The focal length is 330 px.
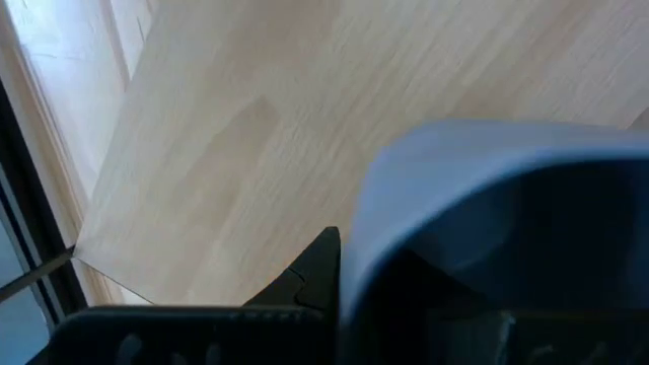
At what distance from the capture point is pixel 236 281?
0.181 meters

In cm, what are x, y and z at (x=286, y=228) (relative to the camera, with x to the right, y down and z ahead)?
(-2.0, 2.2, 16.7)

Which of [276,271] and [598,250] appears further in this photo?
[276,271]

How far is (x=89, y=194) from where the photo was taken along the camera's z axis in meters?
0.232

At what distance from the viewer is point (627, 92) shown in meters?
0.127

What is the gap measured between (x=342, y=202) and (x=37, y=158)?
0.745 ft

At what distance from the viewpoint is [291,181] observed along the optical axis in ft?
0.520

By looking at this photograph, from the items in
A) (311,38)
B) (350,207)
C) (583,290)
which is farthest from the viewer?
(350,207)

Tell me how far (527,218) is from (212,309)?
13.4 cm

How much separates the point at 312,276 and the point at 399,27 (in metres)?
0.108

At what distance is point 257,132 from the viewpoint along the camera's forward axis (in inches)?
6.06

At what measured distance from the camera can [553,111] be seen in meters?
0.132

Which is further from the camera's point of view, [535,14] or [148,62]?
[148,62]

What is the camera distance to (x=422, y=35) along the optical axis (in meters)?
0.131

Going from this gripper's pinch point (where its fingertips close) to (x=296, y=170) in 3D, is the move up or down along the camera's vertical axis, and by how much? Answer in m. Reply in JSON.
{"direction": "up", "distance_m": 0.026}

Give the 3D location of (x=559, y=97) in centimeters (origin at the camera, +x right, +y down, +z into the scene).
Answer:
(9.4, -3.5, 13.1)

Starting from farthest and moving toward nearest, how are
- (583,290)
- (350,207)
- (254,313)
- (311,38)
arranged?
(350,207), (311,38), (583,290), (254,313)

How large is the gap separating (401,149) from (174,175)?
113 mm

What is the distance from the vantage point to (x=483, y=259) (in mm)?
142

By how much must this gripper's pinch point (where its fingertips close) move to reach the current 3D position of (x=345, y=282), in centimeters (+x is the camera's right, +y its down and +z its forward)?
(-0.6, 0.3, -3.6)

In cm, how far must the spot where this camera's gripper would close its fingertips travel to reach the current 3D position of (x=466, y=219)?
5.8

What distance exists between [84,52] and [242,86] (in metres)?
0.131

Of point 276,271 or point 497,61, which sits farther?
point 276,271

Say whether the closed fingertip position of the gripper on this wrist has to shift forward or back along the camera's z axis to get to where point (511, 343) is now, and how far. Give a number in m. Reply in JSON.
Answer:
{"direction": "back", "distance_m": 0.073}

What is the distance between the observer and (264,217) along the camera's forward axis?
0.547 feet

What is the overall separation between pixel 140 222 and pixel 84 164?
8.7cm

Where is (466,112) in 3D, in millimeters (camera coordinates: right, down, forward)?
(59, -31, 137)
